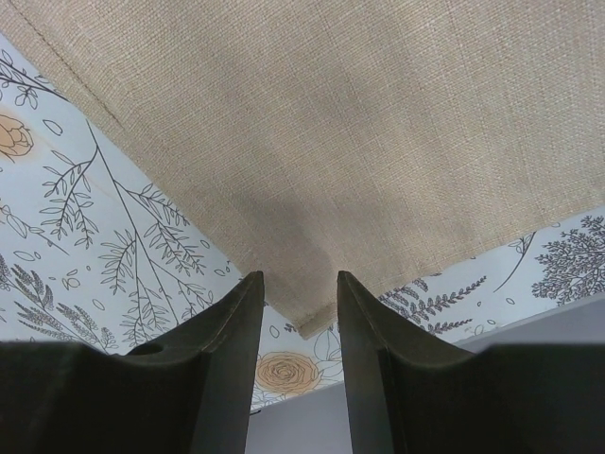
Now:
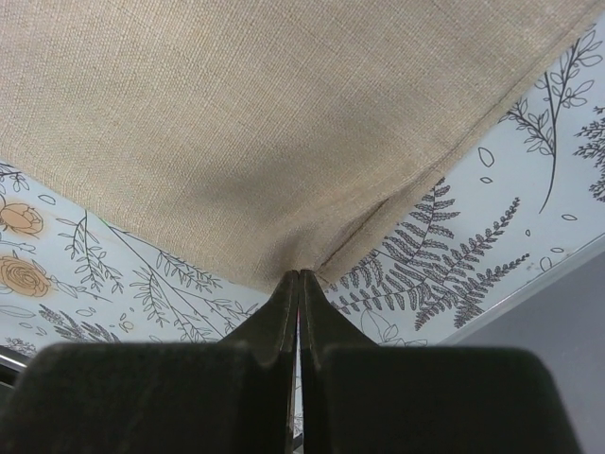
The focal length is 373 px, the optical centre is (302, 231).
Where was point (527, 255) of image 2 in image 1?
[469, 320]
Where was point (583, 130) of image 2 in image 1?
[548, 244]
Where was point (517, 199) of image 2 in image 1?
[485, 277]
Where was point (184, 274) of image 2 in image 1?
[171, 251]
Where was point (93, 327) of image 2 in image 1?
[25, 274]
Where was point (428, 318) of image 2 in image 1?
hidden
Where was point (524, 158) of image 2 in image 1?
[504, 249]
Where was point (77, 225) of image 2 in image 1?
[75, 166]
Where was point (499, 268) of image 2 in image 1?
[446, 324]
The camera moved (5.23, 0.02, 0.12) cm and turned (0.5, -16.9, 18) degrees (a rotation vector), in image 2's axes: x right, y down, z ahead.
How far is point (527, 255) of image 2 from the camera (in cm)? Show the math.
In image 1: (469, 320)
Lens distortion: small
With the camera's turn undone = (469, 320) rotated by (-0.5, 16.9, -18) degrees = (652, 255)
Parallax in x = 652 - 527 = 125 px
Pixels from centre = 652 - 302 = 350 px
Depth = (focal length · move right - pixels from centre · move ahead) / parallax = (373 · 5.23 - 350 · 0.12) / 125 = (1950.79 - 42) / 125 = 1908.79 / 125 = 15.3 cm
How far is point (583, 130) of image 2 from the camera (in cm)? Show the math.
In image 1: (548, 244)
Lens distortion: small
With the camera's turn undone = (548, 244) rotated by (-0.5, 16.9, -18) degrees = (738, 131)
Parallax in x = 738 - 583 = 155 px
Pixels from centre = 738 - 302 = 436 px
Depth = (focal length · move right - pixels from centre · move ahead) / parallax = (373 · 5.23 - 436 · 0.12) / 155 = (1950.79 - 52.32) / 155 = 1898.47 / 155 = 12.2 cm
